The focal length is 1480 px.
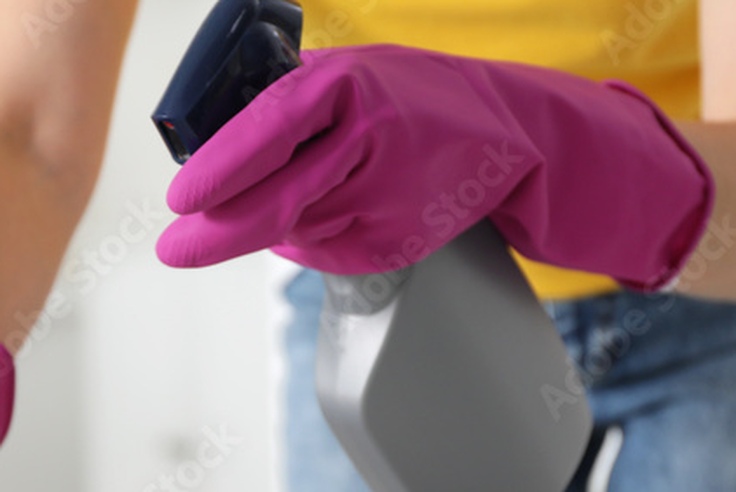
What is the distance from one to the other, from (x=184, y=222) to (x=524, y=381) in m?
0.18

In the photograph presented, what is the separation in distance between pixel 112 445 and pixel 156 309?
274mm

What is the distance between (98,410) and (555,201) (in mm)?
2241

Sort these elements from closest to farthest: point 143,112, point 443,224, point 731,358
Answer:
point 443,224 < point 731,358 < point 143,112

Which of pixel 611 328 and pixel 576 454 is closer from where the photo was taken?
pixel 576 454

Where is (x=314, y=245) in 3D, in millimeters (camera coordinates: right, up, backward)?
(-22, 0, -605)

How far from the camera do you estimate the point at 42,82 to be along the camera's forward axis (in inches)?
32.2

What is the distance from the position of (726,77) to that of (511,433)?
0.23 metres

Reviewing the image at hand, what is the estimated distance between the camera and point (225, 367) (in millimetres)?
2727

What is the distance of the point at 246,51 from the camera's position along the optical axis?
0.57 meters

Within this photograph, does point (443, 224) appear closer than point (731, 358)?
Yes

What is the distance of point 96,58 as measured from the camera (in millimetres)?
844

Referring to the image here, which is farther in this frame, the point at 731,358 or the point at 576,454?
the point at 731,358

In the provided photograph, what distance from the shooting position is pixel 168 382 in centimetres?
276

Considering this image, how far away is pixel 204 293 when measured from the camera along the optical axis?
274cm

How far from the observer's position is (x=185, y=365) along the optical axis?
2.76m

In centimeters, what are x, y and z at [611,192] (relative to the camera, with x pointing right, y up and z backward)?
(10, 2, -65)

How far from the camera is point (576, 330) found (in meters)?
0.96

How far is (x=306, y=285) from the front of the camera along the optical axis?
1.03 meters

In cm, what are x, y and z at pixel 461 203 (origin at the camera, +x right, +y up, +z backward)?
(4, 2, -62)

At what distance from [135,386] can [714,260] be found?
2.14m

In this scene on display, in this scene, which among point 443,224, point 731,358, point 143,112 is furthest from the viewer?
point 143,112

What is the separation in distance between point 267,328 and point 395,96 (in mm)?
2084
